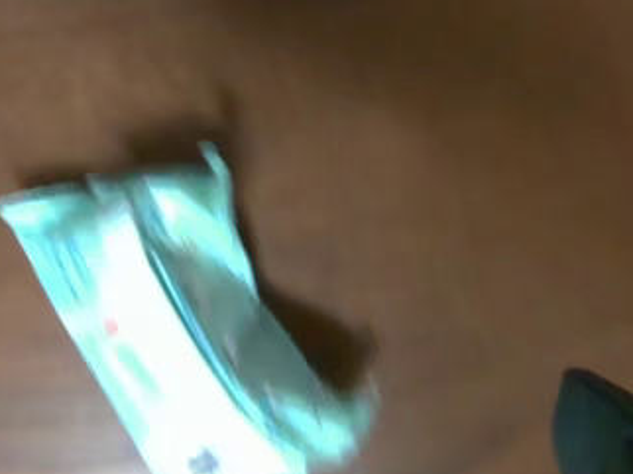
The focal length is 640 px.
I need the approach-axis distance from the fingertips to the packet located at (232, 415). No need to be exact.

Approximately 96 millimeters

Give the lateral move that would center the gripper on the packet located at (232, 415). No need to be exact.

Left 2 millimeters

